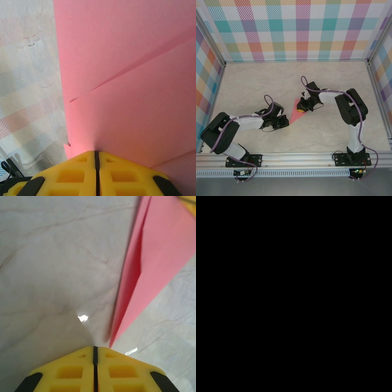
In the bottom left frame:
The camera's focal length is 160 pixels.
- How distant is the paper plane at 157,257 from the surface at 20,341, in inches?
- 3.7 in
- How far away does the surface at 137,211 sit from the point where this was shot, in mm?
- 87 mm
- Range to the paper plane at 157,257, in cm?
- 10.7 cm
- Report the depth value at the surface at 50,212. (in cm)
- 6.1 cm
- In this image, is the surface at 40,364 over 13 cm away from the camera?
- no
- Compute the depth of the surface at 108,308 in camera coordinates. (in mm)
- 92 mm
